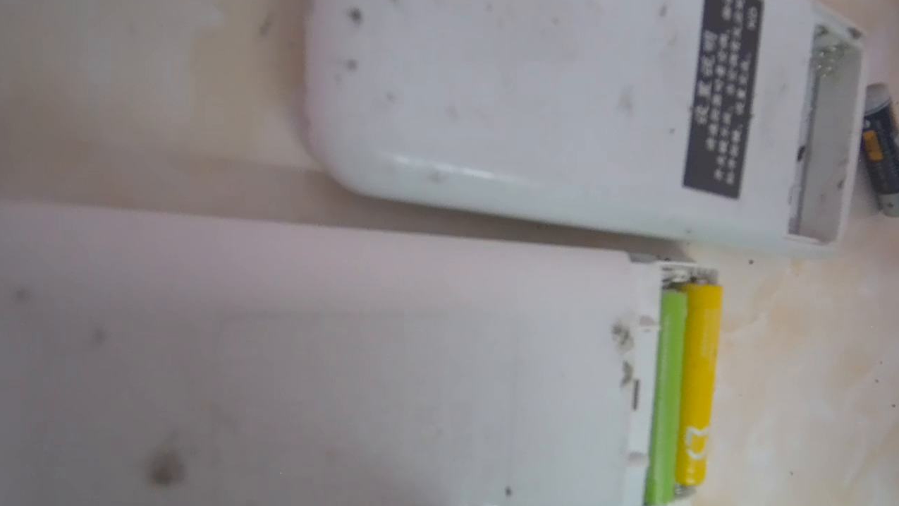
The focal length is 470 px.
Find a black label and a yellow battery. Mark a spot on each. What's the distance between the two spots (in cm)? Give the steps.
Black label: at (730, 25), depth ≈ 9.2 cm
Yellow battery: at (702, 296), depth ≈ 9.9 cm
Difference across the image ≈ 4.9 cm
Depth difference = 9.9 - 9.2 = 0.7 cm
Straight-line distance = sqrt(difference across the image^2 + depth difference^2) = sqrt(4.9^2 + 0.7^2) = 4.9 cm
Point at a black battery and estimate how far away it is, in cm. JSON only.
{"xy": [881, 142], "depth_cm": 14.3}
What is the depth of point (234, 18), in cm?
6.9
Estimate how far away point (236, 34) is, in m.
0.07
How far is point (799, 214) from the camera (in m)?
0.12
